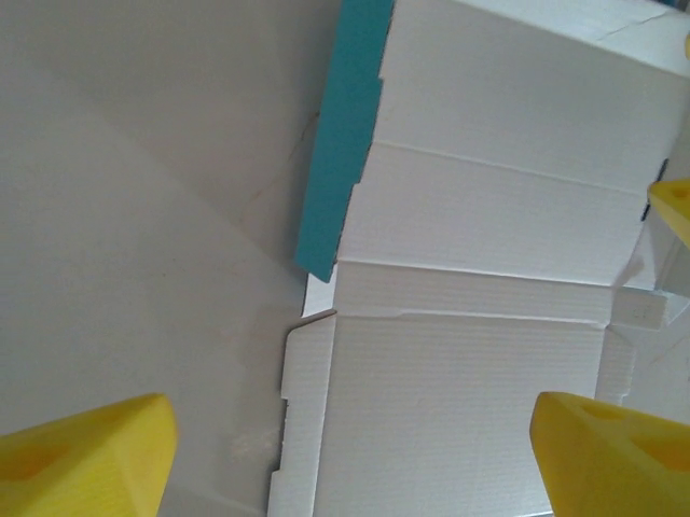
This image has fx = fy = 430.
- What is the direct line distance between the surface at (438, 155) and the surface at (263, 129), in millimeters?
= 93
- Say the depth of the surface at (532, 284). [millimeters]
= 258
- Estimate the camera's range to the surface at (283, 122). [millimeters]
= 200
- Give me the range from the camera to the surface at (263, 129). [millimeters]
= 198
